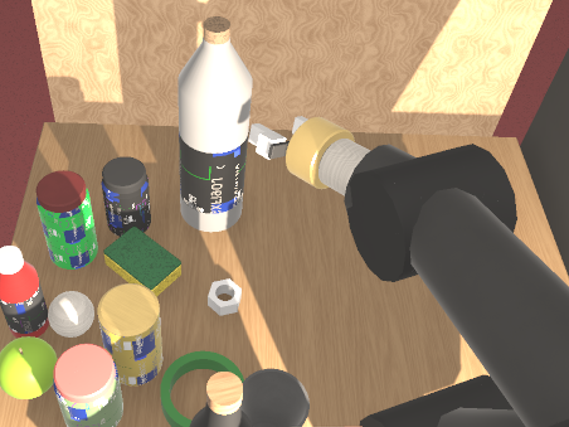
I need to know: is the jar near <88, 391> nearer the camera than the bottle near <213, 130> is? yes
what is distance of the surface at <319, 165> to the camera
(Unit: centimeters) 75.2 centimeters
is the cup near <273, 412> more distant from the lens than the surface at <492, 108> no
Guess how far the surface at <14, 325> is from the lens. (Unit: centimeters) 80.6 centimeters
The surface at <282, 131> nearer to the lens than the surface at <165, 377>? no
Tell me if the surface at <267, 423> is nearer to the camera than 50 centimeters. no
